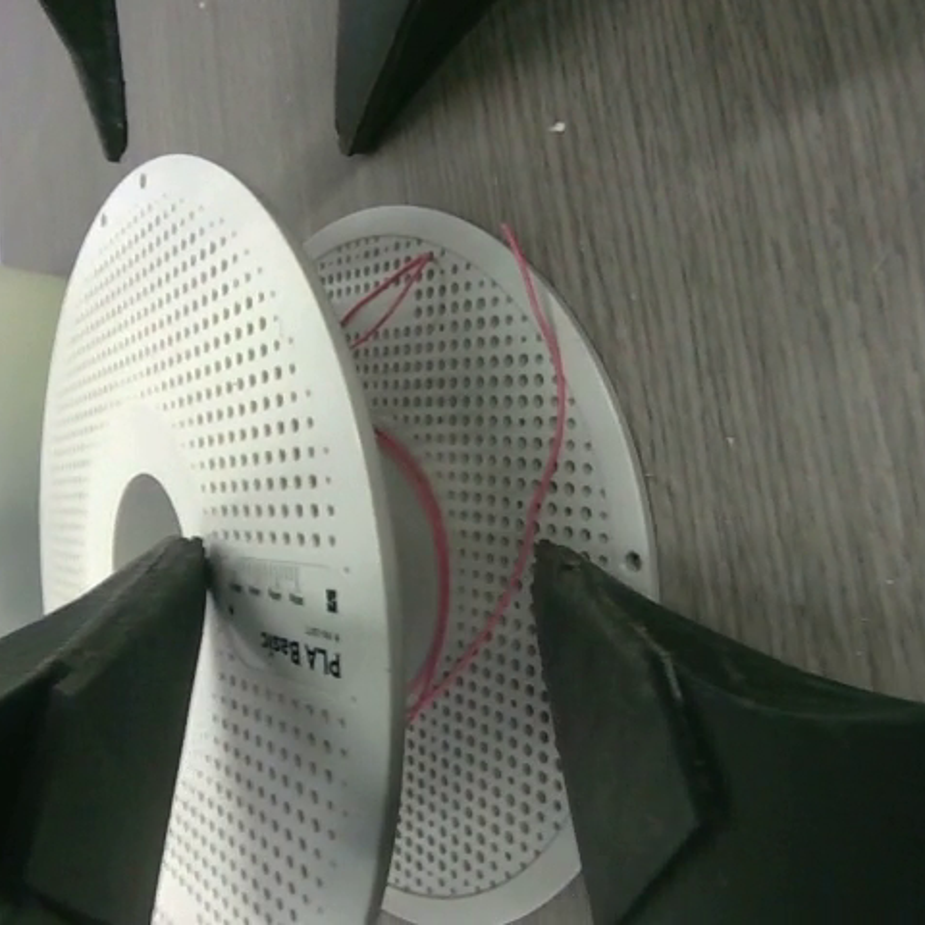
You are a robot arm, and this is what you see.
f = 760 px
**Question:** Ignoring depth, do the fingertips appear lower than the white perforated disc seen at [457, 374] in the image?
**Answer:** yes

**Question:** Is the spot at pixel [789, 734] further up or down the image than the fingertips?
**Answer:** down

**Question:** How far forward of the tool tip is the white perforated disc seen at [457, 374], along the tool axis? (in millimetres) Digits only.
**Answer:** 56

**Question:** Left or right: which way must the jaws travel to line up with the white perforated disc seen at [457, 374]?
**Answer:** right

